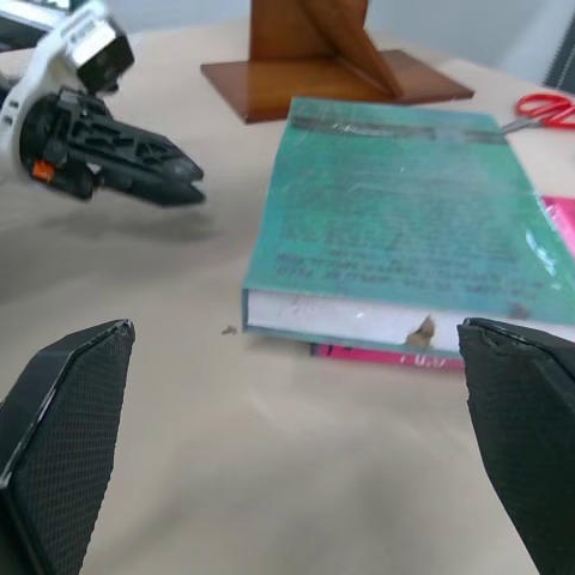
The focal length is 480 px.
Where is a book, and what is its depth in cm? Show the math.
Position in the image: (407, 227)
Endpoints: (263, 216), (562, 241)
Apparent span = sqrt((562 - 263)^2 + (241 - 216)^2) = 300 px
True span: about 15.9 cm
Depth = focal length * true span / apparent span = 480 * 15.9 / 300 = 25.4 cm
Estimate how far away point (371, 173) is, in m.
0.304
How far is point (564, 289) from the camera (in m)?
0.221
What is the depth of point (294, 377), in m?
0.245
